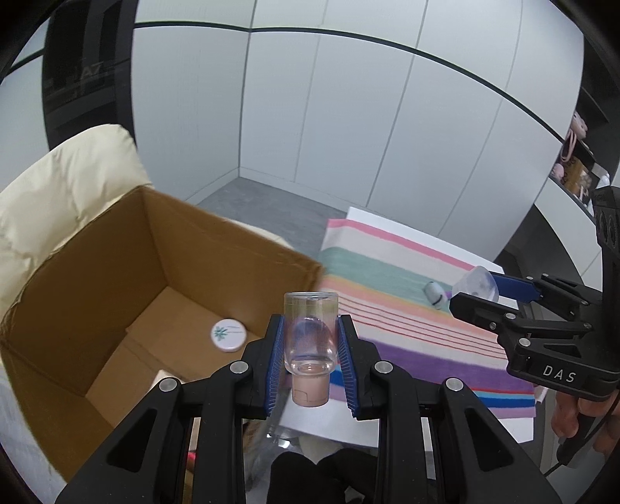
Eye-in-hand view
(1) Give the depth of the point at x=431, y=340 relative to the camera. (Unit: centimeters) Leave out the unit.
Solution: 37.4
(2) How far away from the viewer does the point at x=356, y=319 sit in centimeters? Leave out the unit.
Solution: 38.5
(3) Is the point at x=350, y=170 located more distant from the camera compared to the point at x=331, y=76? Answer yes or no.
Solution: yes
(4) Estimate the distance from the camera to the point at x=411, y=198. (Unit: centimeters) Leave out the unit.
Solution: 119.0
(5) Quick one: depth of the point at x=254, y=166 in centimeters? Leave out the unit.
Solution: 145.3
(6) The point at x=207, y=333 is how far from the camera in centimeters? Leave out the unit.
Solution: 35.9
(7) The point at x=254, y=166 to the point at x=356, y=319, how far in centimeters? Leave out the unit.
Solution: 136.4
